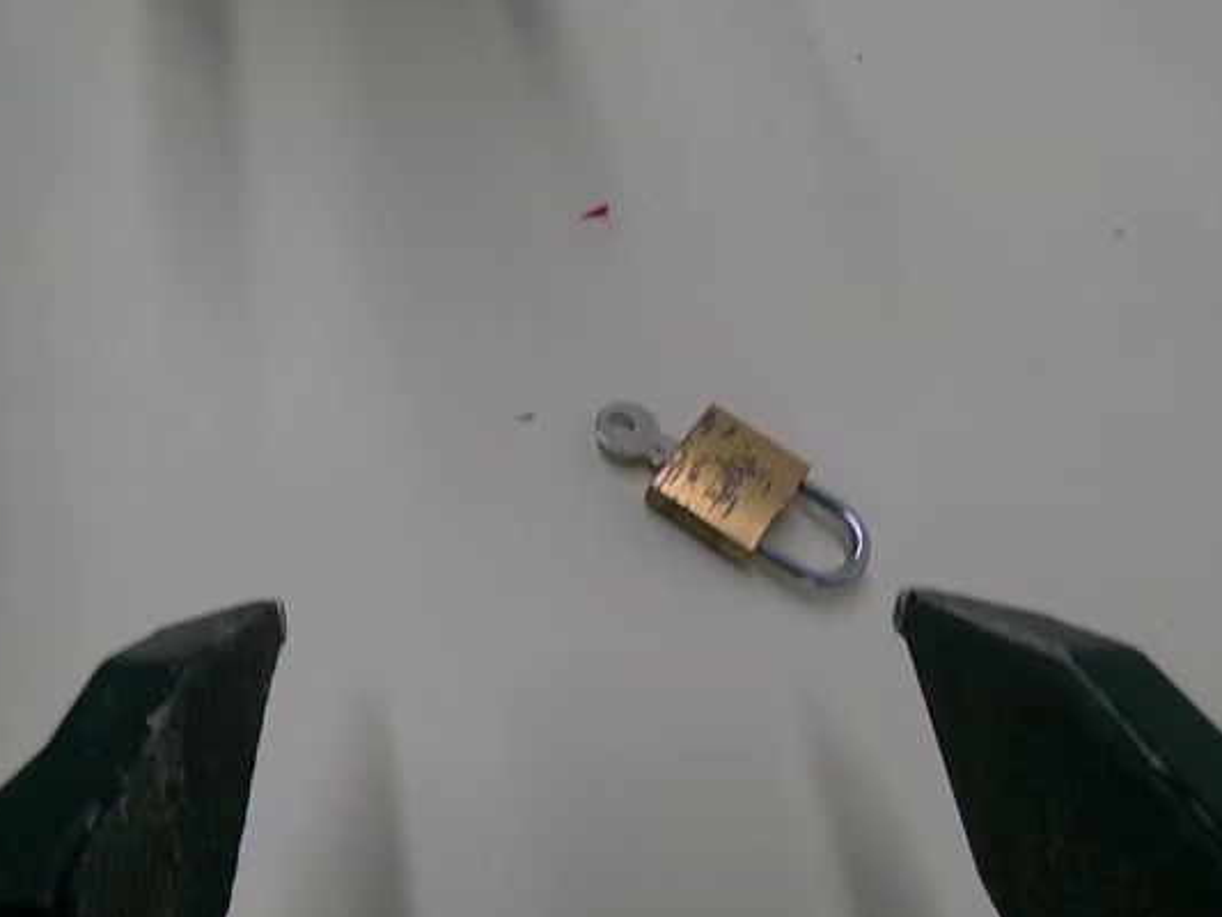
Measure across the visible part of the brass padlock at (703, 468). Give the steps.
Actual size ≈ 5.7 cm
Endpoints: (608, 408), (864, 570)
Apparent size = √((864 - 608)² + (570 - 408)²) = 303 px
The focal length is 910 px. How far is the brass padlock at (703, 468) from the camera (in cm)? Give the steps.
Distance = focal length × actual size / apparent size = 910 × 5.7 / 303 = 17.1 cm
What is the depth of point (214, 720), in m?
0.081
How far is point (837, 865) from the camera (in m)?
0.146
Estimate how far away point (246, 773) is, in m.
0.090
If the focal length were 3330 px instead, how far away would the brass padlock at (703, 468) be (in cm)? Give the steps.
Distance = focal length × actual size / apparent size = 3330 × 5.7 / 303 = 62.6 cm
